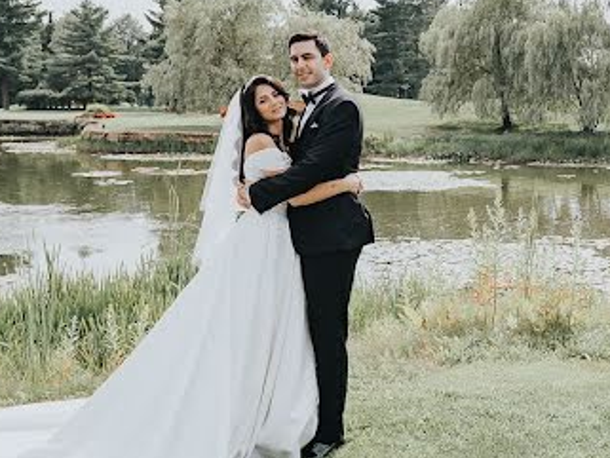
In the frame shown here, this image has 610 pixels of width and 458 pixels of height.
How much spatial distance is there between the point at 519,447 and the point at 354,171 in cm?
179

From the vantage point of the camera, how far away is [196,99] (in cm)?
3929

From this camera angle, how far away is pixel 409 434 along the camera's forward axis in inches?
194

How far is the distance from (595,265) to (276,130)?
907cm

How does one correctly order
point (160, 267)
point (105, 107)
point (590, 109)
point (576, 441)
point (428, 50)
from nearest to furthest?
point (576, 441) → point (160, 267) → point (590, 109) → point (428, 50) → point (105, 107)

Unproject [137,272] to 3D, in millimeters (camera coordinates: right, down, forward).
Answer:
(-1935, 494, 10025)

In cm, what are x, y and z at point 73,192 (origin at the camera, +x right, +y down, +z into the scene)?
(-605, -98, 2251)

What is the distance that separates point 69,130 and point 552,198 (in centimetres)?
3031

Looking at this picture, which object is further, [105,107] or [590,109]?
[105,107]

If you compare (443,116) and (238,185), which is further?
(443,116)

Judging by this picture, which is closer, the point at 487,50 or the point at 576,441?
the point at 576,441

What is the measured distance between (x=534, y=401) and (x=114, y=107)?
2255 inches

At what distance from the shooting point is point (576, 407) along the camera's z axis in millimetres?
5162

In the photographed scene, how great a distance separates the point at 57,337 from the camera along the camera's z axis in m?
7.82

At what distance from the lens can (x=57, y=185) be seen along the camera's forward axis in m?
24.3

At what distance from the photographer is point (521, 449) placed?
4.58 m

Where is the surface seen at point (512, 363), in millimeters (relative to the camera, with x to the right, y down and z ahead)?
(1629, 1047, 6630)

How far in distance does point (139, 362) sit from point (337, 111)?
67.0 inches

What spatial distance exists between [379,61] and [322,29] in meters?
24.6

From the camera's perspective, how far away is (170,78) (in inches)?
1567

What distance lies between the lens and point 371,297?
9162 millimetres

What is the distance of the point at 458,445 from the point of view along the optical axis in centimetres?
469

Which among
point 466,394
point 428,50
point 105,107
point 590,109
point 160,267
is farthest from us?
point 105,107
